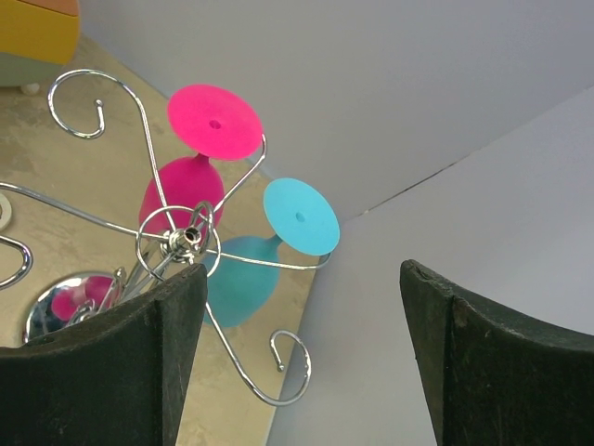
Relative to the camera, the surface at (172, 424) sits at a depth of 11.1cm.
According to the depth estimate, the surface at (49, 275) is 46.1cm from the camera.
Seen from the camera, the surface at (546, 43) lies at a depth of 48.3cm.
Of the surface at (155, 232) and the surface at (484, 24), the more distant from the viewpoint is the surface at (484, 24).
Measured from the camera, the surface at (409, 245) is 62.3cm away.
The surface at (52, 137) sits 52.6cm from the camera.
